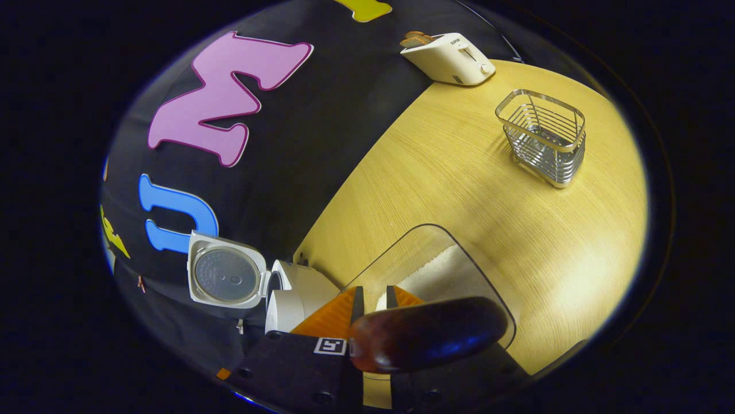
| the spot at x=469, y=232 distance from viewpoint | 24.3 cm |
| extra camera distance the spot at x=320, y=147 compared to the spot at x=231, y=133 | 15.8 cm |
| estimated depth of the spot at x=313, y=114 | 35.9 cm |
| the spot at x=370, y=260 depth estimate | 39.5 cm |
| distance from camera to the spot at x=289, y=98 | 29.9 cm |
